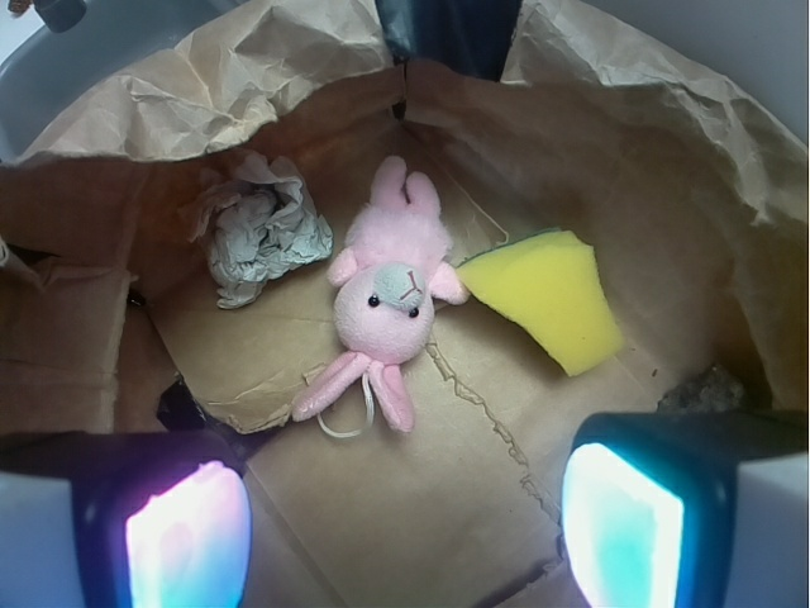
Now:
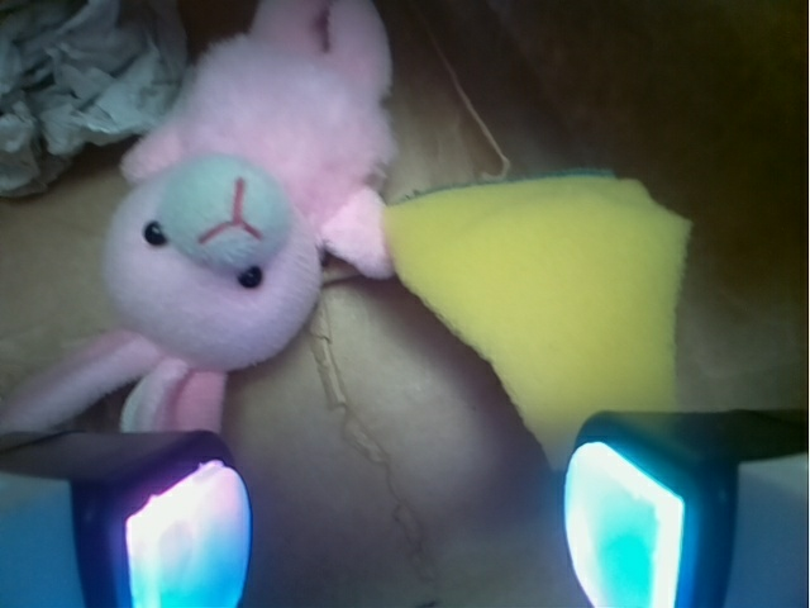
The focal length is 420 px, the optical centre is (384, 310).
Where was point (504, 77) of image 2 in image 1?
[491, 185]
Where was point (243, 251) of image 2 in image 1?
[417, 299]
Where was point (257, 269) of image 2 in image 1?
[416, 308]
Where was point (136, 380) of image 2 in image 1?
[361, 376]
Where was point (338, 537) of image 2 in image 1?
[468, 449]
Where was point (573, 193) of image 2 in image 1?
[542, 244]
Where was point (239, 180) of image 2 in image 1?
[410, 271]
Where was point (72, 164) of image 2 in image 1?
[270, 281]
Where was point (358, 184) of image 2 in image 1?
[440, 261]
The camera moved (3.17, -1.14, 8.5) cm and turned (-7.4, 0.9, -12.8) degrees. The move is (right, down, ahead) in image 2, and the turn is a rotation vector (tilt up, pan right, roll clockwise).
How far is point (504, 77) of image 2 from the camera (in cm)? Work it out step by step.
Match in image 1: (491, 185)
Lens distortion: small
With the camera's turn undone = (491, 185) rotated by (7.4, -0.9, 12.8) degrees = (521, 152)
Parallax in y = 152 - 77 = 75 px
Pixels from centre = 152 - 310 = -158 px
Depth = (focal length * move down - pixels from centre * move ahead) / parallax = (420 * (-1.14) - (-158) * 8.5) / 75 = (-478.8 - (-1343)) / 75 = 864.2 / 75 = 11.5 cm
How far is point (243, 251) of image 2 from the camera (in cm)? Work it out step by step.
Match in image 1: (417, 299)
Lens distortion: small
With the camera's turn undone = (417, 299) rotated by (7.4, -0.9, 12.8) degrees = (418, 252)
Parallax in x = 418 - 243 = 175 px
Pixels from centre = 418 - 384 = 34 px
Depth = (focal length * move right - pixels from centre * move ahead) / parallax = (420 * 3.17 - 34 * 8.5) / 175 = (1331.4 - 289) / 175 = 1042.4 / 175 = 6.0 cm
